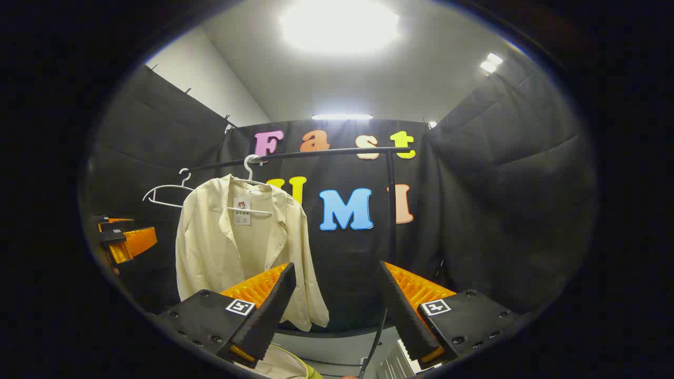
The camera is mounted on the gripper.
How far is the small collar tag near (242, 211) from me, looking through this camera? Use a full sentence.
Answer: The camera is separated from the small collar tag near (242, 211) by 446 millimetres.
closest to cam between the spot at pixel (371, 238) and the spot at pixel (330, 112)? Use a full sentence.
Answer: Of the spot at pixel (371, 238) and the spot at pixel (330, 112), the shallower in depth is the spot at pixel (371, 238).
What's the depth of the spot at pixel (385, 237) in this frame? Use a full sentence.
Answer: In this image, the depth of the spot at pixel (385, 237) is roughly 1024 millimetres.
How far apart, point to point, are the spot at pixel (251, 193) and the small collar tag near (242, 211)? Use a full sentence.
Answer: distance from the spot at pixel (251, 193) to the small collar tag near (242, 211) is roughly 76 millimetres
